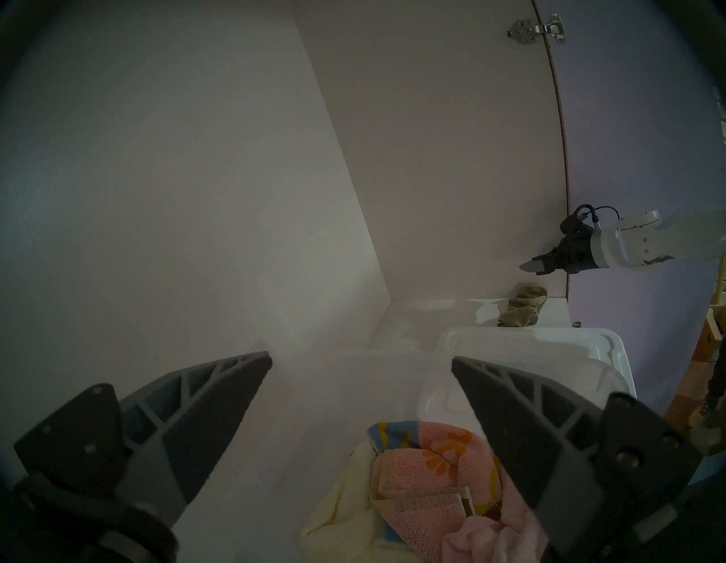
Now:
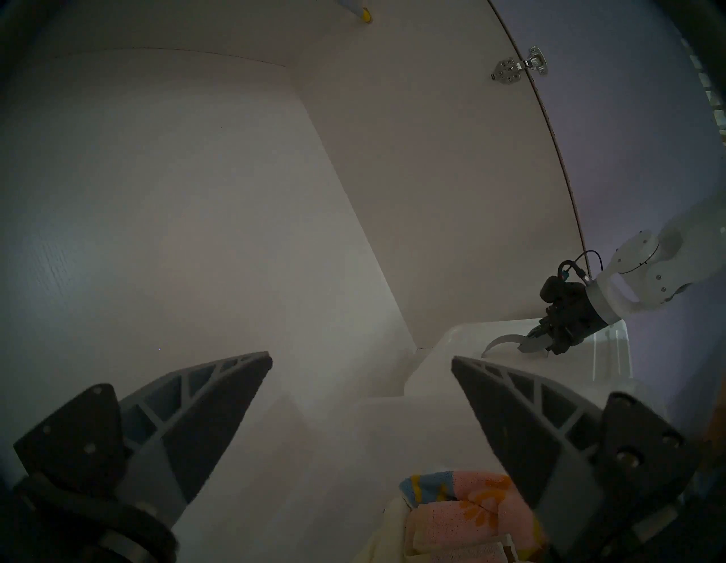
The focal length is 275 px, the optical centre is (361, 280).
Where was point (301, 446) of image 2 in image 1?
[276, 389]
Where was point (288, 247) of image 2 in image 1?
[270, 188]
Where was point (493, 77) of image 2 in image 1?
[508, 34]
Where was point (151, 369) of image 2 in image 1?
[124, 314]
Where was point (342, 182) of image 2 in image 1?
[332, 120]
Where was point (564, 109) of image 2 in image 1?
[575, 82]
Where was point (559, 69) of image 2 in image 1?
[577, 42]
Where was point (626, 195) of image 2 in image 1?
[620, 179]
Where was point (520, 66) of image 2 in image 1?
[538, 29]
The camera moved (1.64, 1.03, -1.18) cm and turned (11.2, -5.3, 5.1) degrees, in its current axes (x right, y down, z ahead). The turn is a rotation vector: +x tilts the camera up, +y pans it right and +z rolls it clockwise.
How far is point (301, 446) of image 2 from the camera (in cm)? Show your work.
Same point in image 1: (276, 389)
Lens distortion: too large to triangulate
Estimated depth ≈ 47.9 cm
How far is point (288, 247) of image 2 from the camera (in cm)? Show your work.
Same point in image 1: (270, 188)
Lens distortion: small
Corrected for the turn = (270, 188) rotated by (-11.2, 5.3, -5.1) degrees = (296, 253)
Disparity in x = 296 - 288 = 8 px, too small to triangulate
Estimated depth ≈ 56.9 cm
